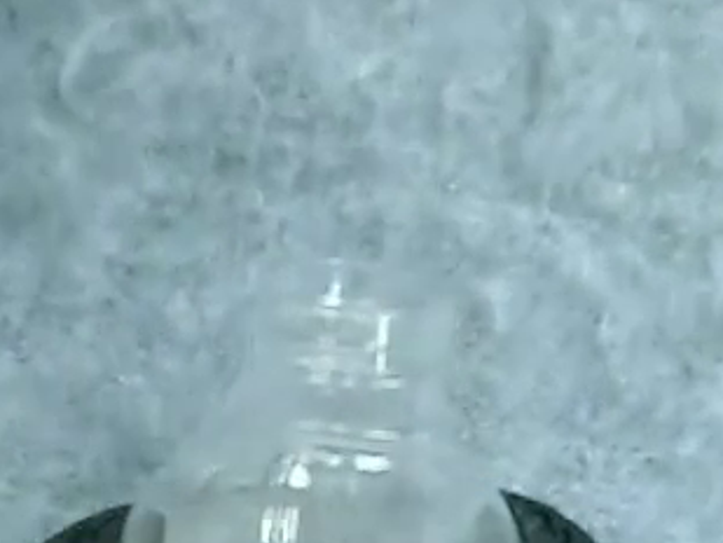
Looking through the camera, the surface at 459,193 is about 5.3 in away.
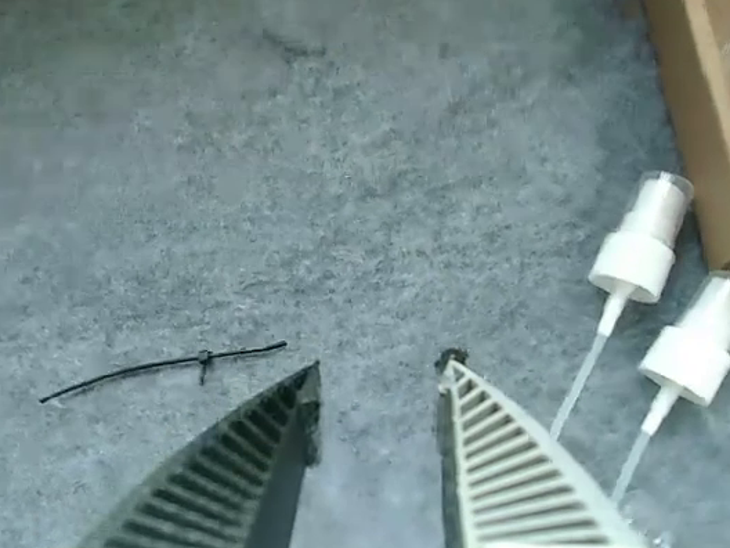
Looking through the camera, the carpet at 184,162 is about 10.6 in away.
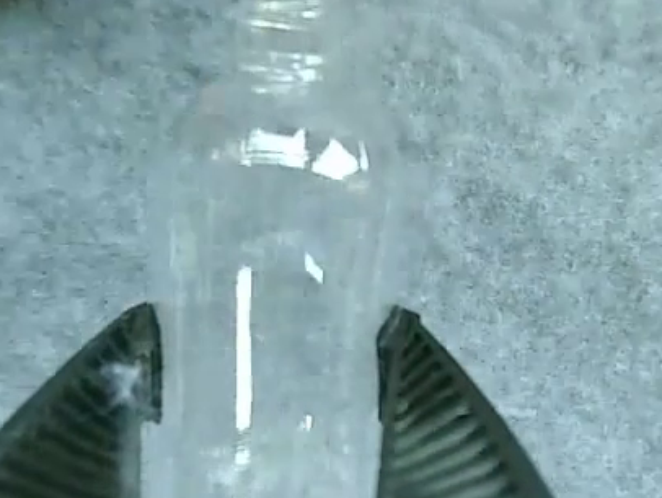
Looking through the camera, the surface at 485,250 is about 8.8 in away.
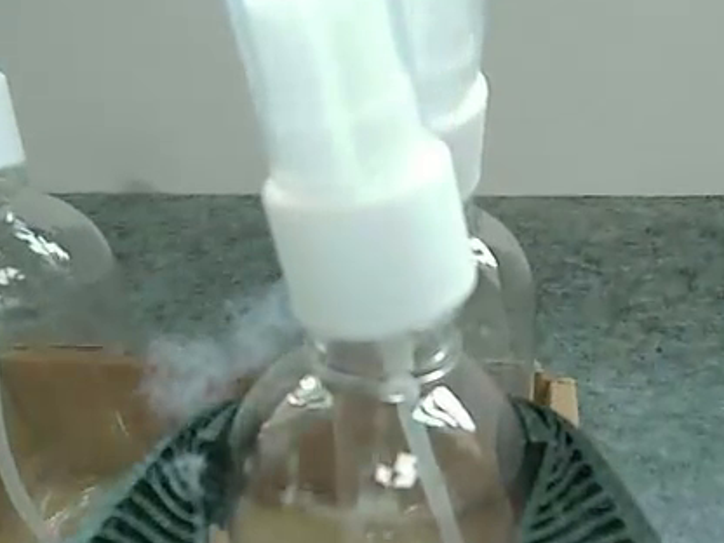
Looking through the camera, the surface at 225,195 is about 14.3 in away.
